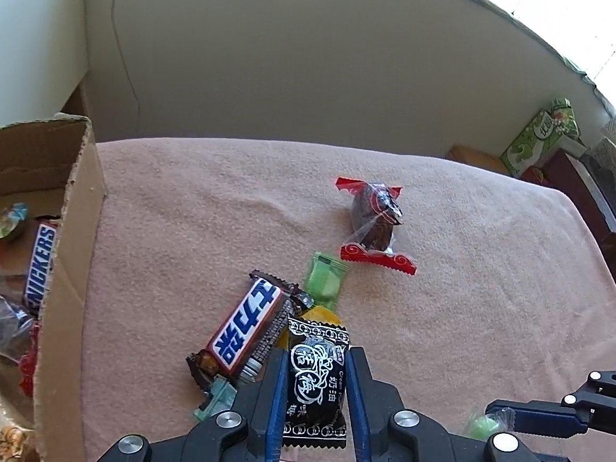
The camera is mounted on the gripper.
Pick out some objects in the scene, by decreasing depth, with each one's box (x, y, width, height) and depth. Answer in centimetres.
1. cardboard box: [445, 145, 64, 31]; 84.9 cm
2. green snack box: [500, 99, 85, 79]; 69.7 cm
3. red clear snack packet: [336, 177, 80, 98]; 22.2 cm
4. yellow wrapped candy: [276, 306, 65, 43]; 18.8 cm
5. brown chocolate bar: [188, 271, 124, 119]; 16.2 cm

